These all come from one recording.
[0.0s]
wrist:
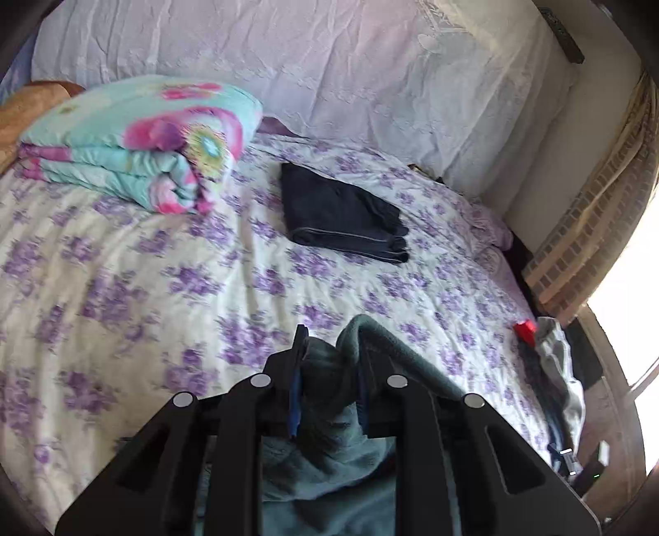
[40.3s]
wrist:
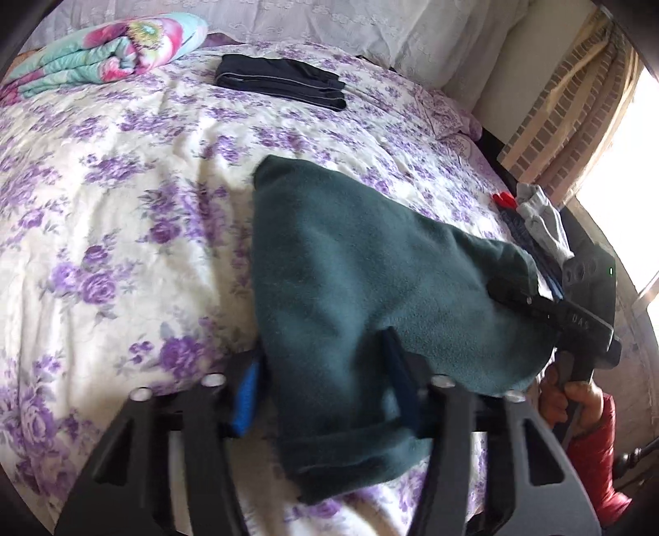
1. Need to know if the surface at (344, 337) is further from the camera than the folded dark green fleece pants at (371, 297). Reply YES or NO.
NO
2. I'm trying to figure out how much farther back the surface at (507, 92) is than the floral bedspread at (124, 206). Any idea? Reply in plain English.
The surface at (507, 92) is 51.1 centimetres farther back.
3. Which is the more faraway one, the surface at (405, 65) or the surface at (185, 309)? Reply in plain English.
It would be the surface at (405, 65).
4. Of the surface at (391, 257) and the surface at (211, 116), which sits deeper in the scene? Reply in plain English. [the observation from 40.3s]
Probably the surface at (211, 116).
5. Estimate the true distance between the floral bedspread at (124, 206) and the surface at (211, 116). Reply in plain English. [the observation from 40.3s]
Estimated: 17.4 centimetres.
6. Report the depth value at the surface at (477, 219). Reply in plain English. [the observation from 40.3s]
34.7 centimetres or so.
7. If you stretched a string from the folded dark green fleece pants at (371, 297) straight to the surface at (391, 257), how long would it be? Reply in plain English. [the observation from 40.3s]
roughly 3.0 centimetres
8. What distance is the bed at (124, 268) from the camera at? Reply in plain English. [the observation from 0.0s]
Looks like 20.8 centimetres.
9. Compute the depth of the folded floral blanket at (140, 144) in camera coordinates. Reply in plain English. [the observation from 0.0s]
Around 23.2 centimetres.
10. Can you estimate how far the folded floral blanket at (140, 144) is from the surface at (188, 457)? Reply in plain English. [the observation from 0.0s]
About 34.9 centimetres apart.
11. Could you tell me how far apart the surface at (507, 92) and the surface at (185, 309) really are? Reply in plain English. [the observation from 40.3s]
That's roughly 119.7 centimetres.
